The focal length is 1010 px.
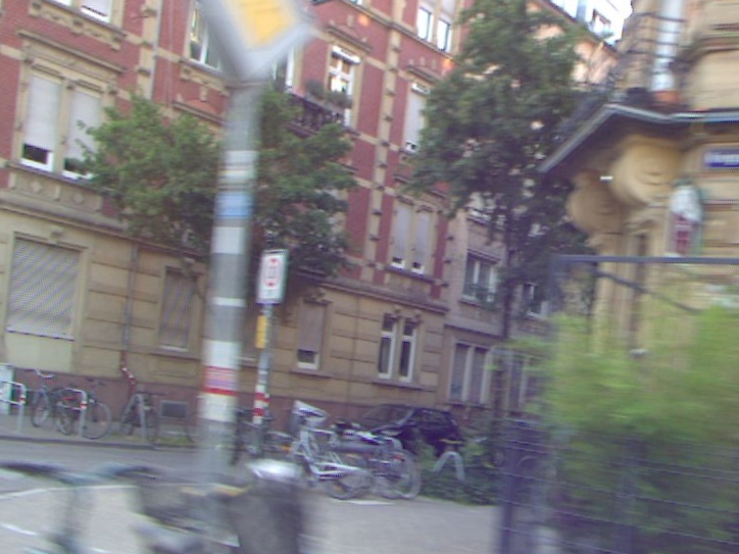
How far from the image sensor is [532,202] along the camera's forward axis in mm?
16201

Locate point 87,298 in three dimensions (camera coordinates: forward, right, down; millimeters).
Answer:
(24741, -6482, 582)

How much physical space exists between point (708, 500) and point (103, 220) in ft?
66.4

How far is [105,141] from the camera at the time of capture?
2124 cm

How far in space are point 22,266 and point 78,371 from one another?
256cm

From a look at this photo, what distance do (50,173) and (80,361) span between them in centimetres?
409

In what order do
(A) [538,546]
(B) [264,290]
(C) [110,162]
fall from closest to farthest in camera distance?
(A) [538,546] → (B) [264,290] → (C) [110,162]

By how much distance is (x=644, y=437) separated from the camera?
671 cm

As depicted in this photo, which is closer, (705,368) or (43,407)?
(705,368)

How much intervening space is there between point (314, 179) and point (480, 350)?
15.7 m

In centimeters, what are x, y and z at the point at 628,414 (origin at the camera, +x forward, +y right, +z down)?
(674, 178, 90)

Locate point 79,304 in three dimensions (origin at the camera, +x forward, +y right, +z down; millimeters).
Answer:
(24639, -6630, 716)

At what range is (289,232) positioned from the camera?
23658 mm

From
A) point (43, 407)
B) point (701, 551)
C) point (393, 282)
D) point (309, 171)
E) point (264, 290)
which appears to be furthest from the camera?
point (393, 282)

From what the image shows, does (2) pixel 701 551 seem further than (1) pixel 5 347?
No

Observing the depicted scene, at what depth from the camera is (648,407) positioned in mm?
6829

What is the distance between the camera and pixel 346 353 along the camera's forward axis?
31.0 meters

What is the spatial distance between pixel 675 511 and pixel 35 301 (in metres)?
19.8

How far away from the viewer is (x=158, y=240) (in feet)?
75.4

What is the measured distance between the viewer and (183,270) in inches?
894

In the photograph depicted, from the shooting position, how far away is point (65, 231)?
79.9 ft

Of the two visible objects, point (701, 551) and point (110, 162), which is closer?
point (701, 551)

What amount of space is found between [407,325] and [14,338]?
1320cm
